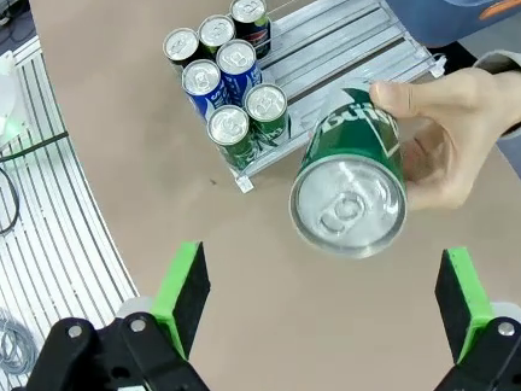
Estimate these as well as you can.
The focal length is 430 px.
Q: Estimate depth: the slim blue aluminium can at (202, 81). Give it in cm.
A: 53.7 cm
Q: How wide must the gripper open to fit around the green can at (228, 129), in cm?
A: 4.5 cm
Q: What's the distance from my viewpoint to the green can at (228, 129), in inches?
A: 20.5 in
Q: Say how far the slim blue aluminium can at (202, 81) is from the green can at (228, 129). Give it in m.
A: 0.075 m
